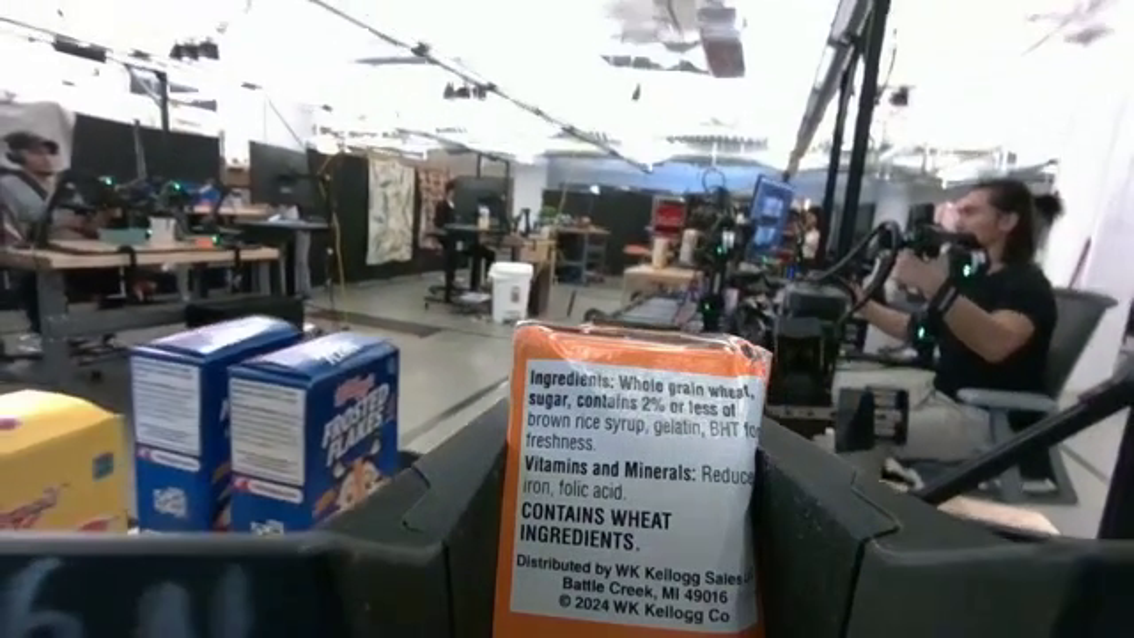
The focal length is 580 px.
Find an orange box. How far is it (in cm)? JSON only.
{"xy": [628, 555], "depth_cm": 8.1}
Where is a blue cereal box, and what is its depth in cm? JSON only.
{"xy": [312, 390], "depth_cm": 23.7}
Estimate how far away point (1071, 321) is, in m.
2.01
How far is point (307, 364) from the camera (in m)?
0.24
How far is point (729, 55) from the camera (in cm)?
507.0
